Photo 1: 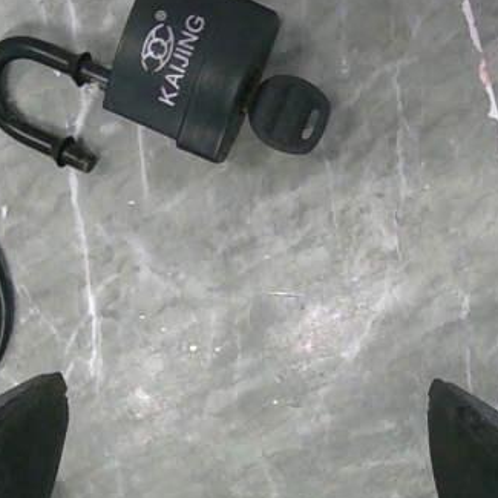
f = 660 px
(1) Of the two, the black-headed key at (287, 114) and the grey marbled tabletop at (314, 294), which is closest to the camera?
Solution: The black-headed key is closer to the camera.
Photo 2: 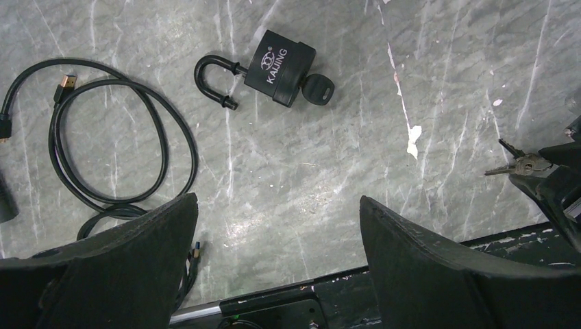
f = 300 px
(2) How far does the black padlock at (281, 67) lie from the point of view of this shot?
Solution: Around 261 mm.
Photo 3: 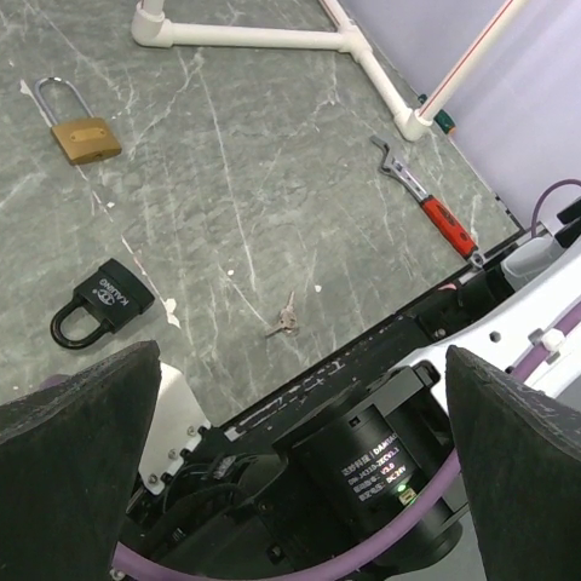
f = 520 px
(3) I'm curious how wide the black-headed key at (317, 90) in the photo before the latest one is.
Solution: Around 29 mm across.
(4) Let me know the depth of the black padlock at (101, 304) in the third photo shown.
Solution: It's about 465 mm away.
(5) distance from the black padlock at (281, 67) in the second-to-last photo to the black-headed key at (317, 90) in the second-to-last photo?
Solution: Roughly 38 mm in a straight line.
